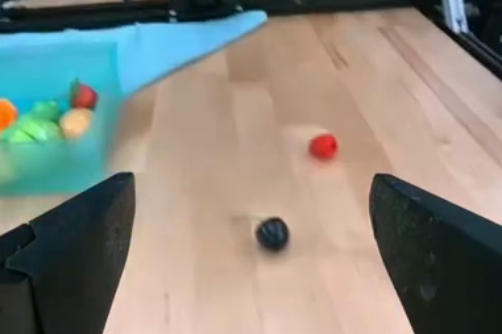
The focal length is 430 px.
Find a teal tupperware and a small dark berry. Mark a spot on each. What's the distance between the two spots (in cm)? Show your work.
Teal tupperware: pixel (27, 75), depth ≈ 51.3 cm
Small dark berry: pixel (272, 230), depth ≈ 31.8 cm
Gap across the image ≈ 30.1 cm
Depth gap = 51.3 − 31.8 = 19.5 cm
Distance = √(gap across the image² + depth gap²) = √(30.1² + 19.5²) = 35.9 cm
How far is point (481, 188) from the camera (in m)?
0.365
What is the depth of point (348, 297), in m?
0.291
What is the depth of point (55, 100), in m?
0.471
